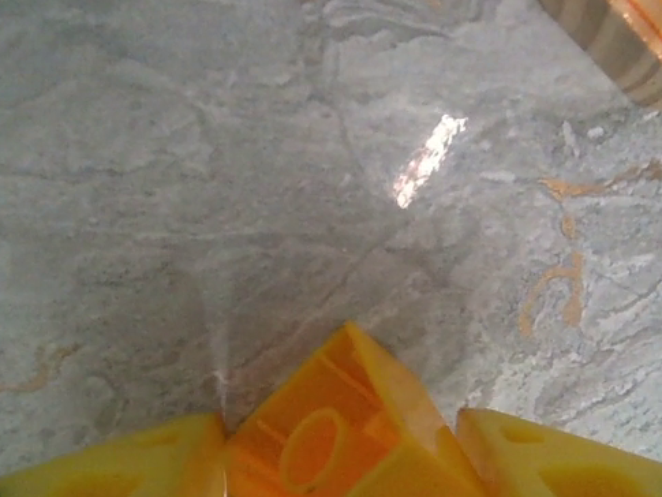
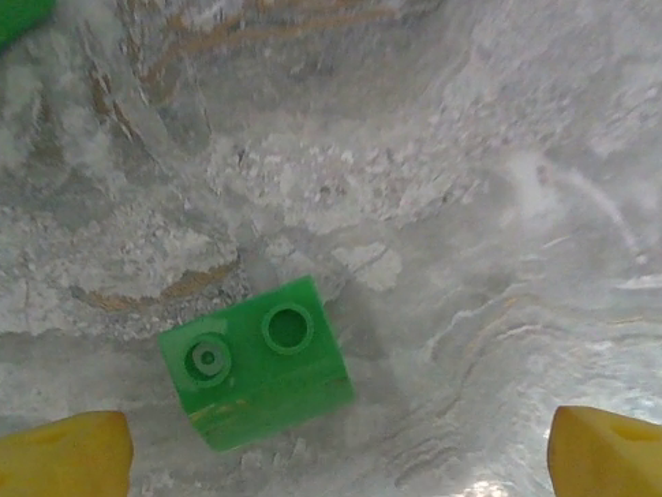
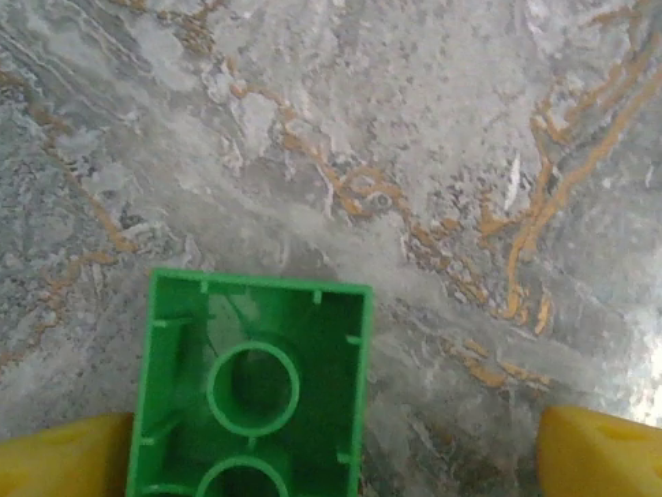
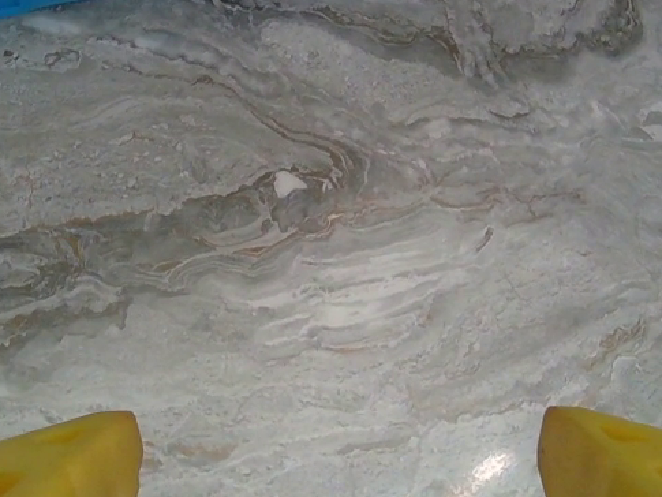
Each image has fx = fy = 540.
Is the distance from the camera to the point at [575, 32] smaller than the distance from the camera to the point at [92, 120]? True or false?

False.

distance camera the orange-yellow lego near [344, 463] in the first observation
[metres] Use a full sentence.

The orange-yellow lego near [344, 463] in the first observation has a depth from the camera of 0.072 m.

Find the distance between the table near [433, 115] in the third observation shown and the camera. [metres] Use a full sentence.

In camera coordinates, the table near [433, 115] in the third observation shown has a depth of 0.102 m.

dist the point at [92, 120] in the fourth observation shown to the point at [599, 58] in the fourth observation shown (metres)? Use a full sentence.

The direct distance between the point at [92, 120] in the fourth observation shown and the point at [599, 58] in the fourth observation shown works out to 0.447 m.

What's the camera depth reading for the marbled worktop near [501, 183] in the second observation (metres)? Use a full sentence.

From the lens, the marbled worktop near [501, 183] in the second observation is about 0.138 m away.

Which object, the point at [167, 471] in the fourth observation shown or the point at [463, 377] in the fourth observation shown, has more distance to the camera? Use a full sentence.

Of the two, the point at [167, 471] in the fourth observation shown and the point at [463, 377] in the fourth observation shown, the farther is the point at [463, 377] in the fourth observation shown.

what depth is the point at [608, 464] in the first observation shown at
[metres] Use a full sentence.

The point at [608, 464] in the first observation shown lies at roughly 0.069 m from the camera.

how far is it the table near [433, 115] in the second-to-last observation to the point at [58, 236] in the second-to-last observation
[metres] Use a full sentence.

Between the table near [433, 115] in the second-to-last observation and the point at [58, 236] in the second-to-last observation, the distance is 0.074 m.

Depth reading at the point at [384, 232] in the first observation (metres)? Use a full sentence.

The estimated depth of the point at [384, 232] in the first observation from the camera is 0.088 m.

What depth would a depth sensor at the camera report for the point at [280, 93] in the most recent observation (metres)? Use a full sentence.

From the look of it, the point at [280, 93] in the most recent observation is 0.373 m from the camera.

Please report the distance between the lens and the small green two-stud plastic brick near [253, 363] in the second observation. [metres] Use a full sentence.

The distance from the camera to the small green two-stud plastic brick near [253, 363] in the second observation is 0.100 m.

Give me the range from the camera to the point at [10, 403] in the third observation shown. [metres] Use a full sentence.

The point at [10, 403] in the third observation shown sits 0.096 m from the camera.

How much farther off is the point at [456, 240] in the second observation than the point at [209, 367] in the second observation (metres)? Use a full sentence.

From the camera, the point at [456, 240] in the second observation is more distant than the point at [209, 367] in the second observation by 0.035 m.

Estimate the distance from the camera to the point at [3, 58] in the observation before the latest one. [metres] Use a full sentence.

The z-distance from the camera to the point at [3, 58] in the observation before the latest one is 0.102 m.

